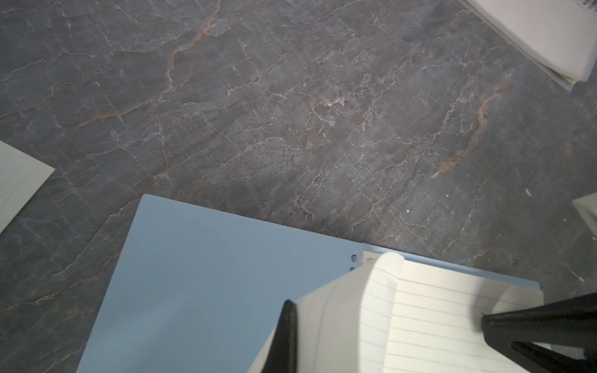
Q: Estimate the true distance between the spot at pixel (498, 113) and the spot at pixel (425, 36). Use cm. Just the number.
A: 11.8
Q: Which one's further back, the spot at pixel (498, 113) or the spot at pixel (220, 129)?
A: spot at pixel (498, 113)
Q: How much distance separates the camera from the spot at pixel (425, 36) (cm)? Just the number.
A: 25.2
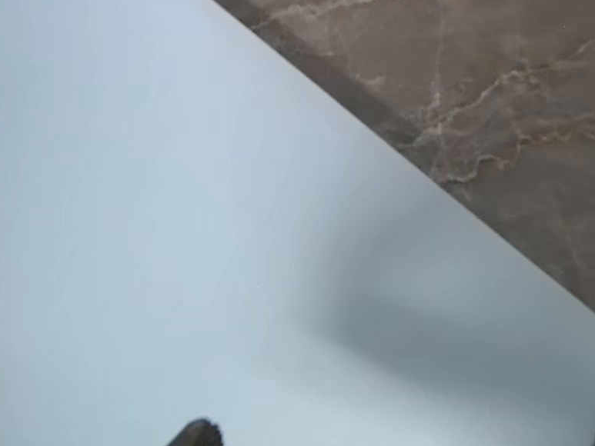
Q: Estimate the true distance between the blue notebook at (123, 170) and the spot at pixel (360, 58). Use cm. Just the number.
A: 7.5
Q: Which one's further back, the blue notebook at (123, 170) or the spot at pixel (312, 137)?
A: blue notebook at (123, 170)
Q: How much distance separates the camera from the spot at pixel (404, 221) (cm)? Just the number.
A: 11.4
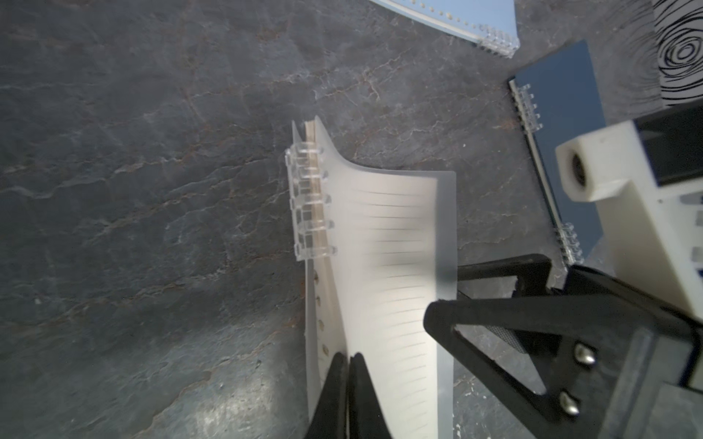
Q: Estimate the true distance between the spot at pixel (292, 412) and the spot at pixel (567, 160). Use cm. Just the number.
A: 20.9
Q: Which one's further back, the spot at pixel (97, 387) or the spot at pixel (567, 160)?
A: spot at pixel (567, 160)
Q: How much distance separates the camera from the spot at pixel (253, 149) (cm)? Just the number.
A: 14.6
